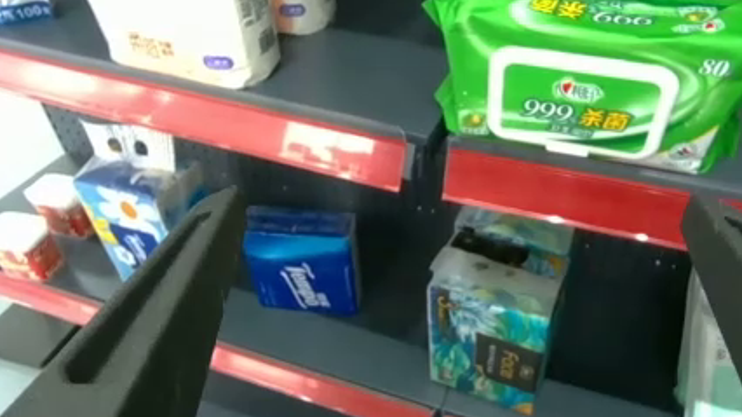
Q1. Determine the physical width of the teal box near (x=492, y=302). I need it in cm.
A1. About 13.3 cm, judging by the image.

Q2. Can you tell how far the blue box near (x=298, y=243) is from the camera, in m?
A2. Roughly 0.723 m.

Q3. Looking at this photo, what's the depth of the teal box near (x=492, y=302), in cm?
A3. I'd say 57.9 cm.

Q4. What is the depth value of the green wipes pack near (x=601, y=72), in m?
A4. About 0.347 m.

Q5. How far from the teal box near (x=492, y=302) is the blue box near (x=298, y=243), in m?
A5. My estimate is 0.274 m.

